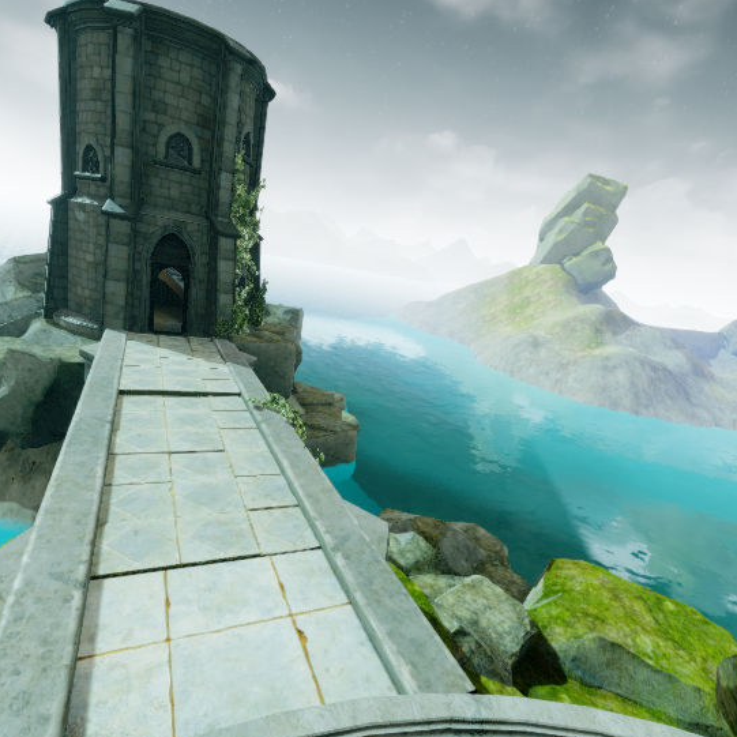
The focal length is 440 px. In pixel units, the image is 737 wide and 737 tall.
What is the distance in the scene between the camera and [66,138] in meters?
14.8

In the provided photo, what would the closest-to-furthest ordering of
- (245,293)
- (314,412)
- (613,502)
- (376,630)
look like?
1. (376,630)
2. (245,293)
3. (314,412)
4. (613,502)

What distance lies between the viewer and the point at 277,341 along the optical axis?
1644 centimetres

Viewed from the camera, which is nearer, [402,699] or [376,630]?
[402,699]

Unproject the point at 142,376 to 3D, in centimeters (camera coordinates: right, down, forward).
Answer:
(-586, 22, 1098)

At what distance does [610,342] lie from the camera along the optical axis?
45.7 m

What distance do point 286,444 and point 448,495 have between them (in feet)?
92.8

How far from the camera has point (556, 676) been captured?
8000 mm

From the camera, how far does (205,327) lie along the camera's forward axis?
1649 cm

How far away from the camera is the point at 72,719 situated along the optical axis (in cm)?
335

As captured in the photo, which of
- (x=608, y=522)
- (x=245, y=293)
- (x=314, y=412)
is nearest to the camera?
(x=245, y=293)

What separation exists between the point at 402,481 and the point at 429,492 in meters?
2.74

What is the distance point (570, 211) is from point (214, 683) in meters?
76.2

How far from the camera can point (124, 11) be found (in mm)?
12557

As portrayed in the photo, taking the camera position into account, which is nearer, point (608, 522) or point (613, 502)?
point (608, 522)

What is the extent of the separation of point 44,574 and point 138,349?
9.92 metres

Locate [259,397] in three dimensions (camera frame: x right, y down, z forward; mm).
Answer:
(-2759, 735, 10823)

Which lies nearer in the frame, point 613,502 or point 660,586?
point 660,586

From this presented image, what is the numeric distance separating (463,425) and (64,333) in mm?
33027

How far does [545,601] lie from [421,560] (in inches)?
115

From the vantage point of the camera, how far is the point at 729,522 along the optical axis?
3102 centimetres

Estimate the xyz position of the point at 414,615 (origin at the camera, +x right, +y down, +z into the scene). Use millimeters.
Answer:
(524, 2828, 4904)

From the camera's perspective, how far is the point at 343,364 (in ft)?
200
